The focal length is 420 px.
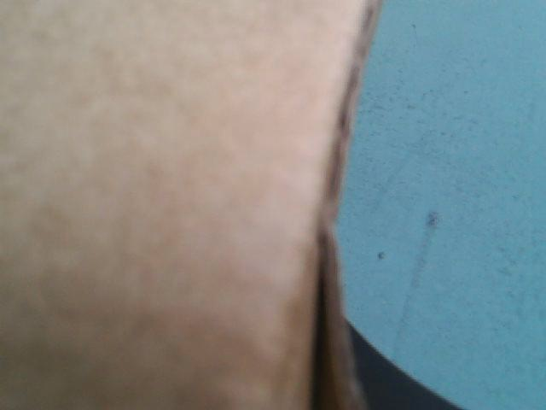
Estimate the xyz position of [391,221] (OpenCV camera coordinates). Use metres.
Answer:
(0.067, 0.020, 0.237)

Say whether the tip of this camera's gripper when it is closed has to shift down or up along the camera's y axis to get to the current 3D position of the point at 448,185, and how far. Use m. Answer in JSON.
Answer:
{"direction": "up", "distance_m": 0.032}

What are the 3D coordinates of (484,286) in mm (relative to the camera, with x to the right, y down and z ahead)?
(111, 53, 223)

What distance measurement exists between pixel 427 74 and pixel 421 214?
0.327ft

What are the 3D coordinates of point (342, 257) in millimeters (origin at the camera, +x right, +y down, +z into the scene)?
(38, 39, 227)

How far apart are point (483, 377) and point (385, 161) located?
0.399 ft

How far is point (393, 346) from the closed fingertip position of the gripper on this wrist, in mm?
116

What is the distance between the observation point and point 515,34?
296mm

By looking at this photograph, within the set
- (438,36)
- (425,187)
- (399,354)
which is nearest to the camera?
(399,354)

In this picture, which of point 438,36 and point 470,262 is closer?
point 470,262

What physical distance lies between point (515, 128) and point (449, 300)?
12.0 cm

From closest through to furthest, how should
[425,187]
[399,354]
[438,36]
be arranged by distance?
[399,354]
[425,187]
[438,36]

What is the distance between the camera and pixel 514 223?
0.238 metres

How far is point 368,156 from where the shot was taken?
253mm

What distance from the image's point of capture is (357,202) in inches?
9.47

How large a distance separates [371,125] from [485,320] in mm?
125

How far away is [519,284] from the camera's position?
0.224m

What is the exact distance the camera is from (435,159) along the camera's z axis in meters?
0.253

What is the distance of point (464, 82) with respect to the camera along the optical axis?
277mm

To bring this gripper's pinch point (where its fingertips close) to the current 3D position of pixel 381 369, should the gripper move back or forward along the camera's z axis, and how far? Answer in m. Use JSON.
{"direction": "back", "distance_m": 0.050}

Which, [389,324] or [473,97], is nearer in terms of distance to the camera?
[389,324]

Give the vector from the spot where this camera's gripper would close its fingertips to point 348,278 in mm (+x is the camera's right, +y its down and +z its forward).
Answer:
(39, 17, 101)

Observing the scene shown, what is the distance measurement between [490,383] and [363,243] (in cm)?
8.8

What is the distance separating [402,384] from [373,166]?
7.58 inches

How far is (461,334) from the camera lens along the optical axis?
0.700 feet

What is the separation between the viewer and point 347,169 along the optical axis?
0.250 m

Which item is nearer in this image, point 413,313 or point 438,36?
point 413,313
